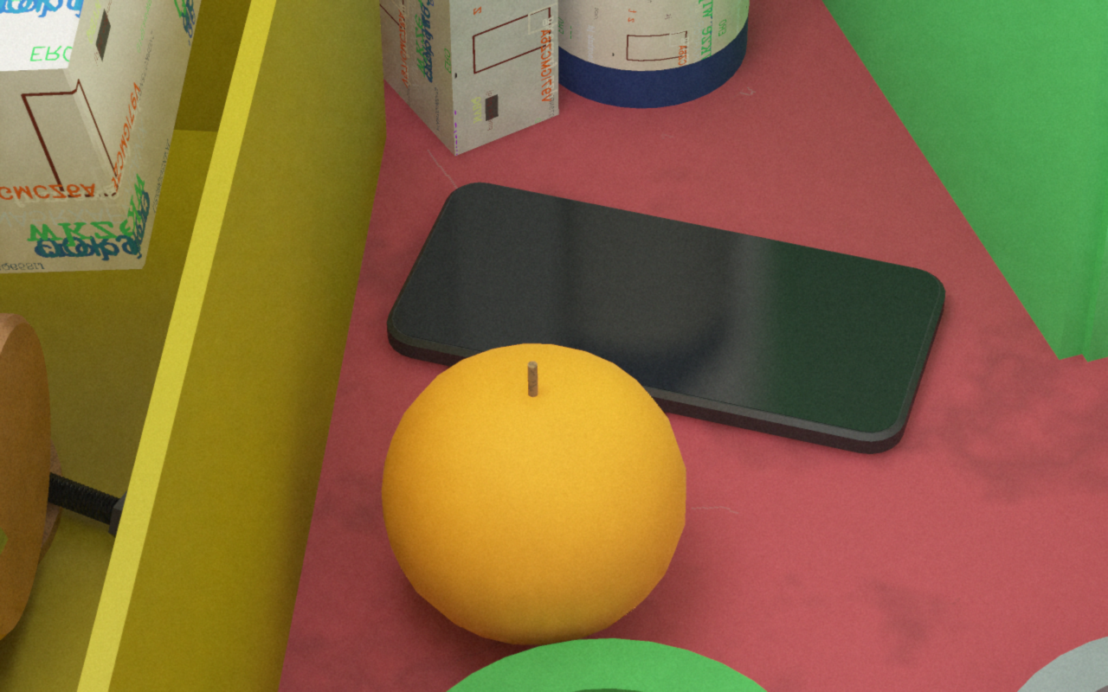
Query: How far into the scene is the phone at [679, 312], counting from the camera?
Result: around 940 millimetres
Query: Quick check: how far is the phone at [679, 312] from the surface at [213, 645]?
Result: around 236 millimetres
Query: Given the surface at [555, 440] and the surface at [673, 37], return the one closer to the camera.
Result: the surface at [555, 440]
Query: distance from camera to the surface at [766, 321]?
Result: around 937 millimetres
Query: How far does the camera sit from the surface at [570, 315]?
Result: around 939 millimetres
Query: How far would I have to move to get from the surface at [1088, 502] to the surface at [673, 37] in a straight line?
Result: around 202 millimetres
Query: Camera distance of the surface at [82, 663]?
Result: around 854 millimetres
